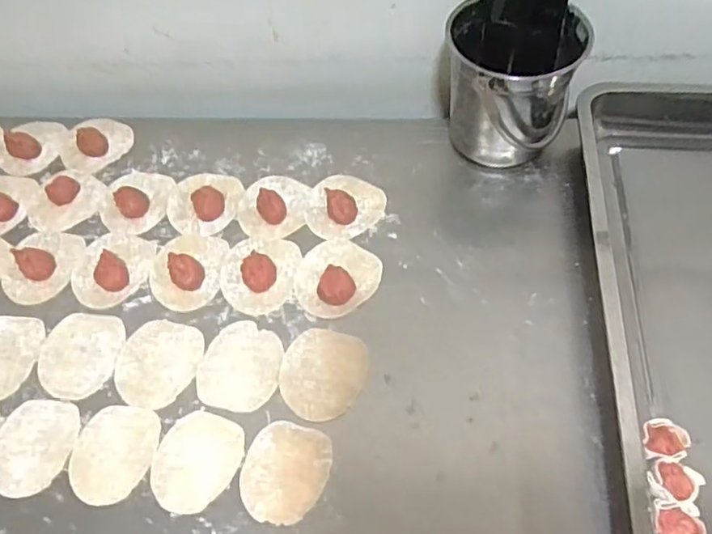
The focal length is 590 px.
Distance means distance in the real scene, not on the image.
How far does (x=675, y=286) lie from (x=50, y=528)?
1.910ft

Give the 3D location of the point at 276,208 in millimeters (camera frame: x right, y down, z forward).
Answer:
(-82, -60, 610)

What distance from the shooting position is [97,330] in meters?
0.566

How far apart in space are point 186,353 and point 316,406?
13.4cm

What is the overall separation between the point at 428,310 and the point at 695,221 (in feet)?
0.925

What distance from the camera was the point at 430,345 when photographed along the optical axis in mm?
538

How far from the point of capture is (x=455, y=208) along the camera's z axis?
0.618 meters

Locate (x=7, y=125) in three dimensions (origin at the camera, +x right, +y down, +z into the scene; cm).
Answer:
(-40.8, -16.5, 69.6)

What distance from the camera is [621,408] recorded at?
450 mm

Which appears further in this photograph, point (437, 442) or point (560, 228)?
point (560, 228)

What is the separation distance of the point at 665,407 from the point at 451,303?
0.646 feet

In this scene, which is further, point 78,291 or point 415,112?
point 415,112

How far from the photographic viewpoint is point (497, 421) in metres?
0.499

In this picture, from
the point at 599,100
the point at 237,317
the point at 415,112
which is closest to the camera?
the point at 237,317

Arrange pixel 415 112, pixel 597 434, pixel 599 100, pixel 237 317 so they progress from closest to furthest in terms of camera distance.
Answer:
pixel 597 434 → pixel 237 317 → pixel 599 100 → pixel 415 112

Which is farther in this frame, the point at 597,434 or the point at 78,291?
the point at 78,291

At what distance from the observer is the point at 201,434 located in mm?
503

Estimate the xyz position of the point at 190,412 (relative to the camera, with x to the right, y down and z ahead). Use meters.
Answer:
(-0.144, 0.126, 0.517)

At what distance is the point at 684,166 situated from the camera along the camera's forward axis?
62.0 cm

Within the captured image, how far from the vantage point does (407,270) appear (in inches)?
22.79

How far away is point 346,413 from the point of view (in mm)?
504

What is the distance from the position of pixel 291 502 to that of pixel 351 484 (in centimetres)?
4.9

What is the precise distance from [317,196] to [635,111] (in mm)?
342
